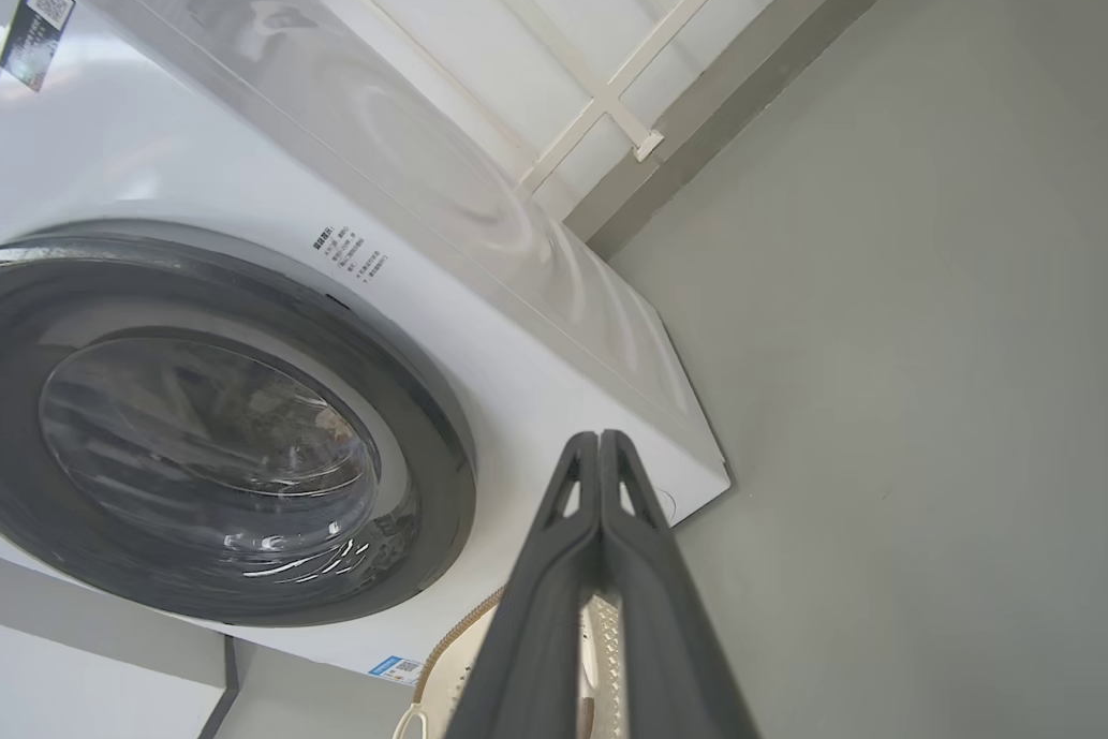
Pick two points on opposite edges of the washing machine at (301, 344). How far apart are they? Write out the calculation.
Real size ≈ 63.1 cm
Endpoints: (215, 628), (387, 64)
Size in pixels = √((387 − 215)² + (628 − 64)²) = 590 px
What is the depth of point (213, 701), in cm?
138.0
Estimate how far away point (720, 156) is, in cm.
111.7
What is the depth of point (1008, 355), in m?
0.448
